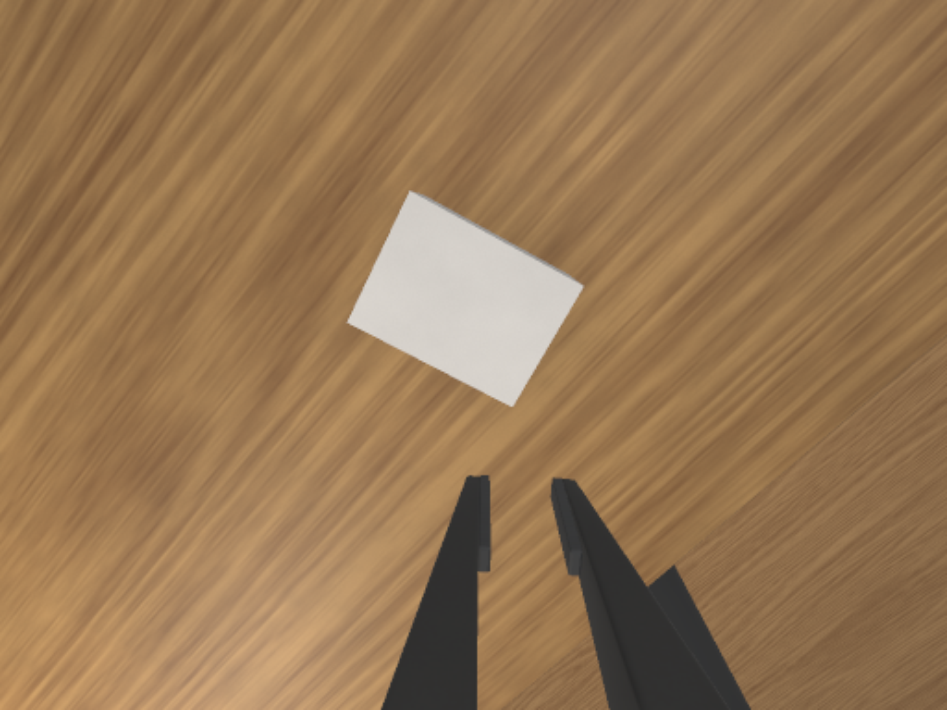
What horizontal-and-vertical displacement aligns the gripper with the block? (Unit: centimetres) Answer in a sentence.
Aligning the claw with the block in the tool frame takes 1.8 cm to the left and 2.6 cm up.

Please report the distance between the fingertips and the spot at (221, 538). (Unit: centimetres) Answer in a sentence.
Distance from the claw tips to the spot at (221, 538) is estimated at 26.9 cm.

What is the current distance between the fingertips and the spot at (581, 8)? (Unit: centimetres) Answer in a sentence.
From the end effector fingertips to the spot at (581, 8) it is 22.7 cm.

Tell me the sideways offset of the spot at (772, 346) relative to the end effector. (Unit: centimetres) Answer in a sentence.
Measured left/right from the fingertips, the spot at (772, 346) sits 14.6 cm to the right.

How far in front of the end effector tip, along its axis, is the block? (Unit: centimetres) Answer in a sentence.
Only counting the approach direction, the block is forward of the fingertip plane by 11.6 cm.

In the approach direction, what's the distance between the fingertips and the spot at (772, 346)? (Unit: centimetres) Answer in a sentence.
The along-axis distance from the fingertips to the spot at (772, 346) works out to 16.2 cm.

